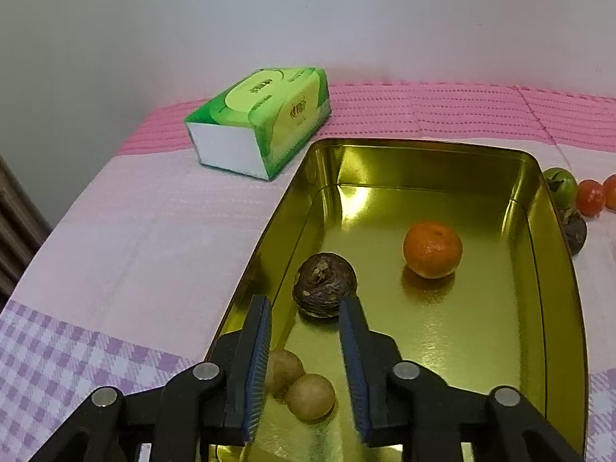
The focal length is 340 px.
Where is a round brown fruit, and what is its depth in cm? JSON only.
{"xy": [310, 398], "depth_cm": 15.1}
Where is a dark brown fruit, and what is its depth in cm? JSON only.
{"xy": [326, 278], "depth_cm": 19.4}
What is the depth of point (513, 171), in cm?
22.1
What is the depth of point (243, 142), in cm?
29.7
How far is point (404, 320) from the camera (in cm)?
19.1
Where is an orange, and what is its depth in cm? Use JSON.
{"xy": [433, 248], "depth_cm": 19.0}
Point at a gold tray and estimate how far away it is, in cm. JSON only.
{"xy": [504, 321], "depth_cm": 17.5}
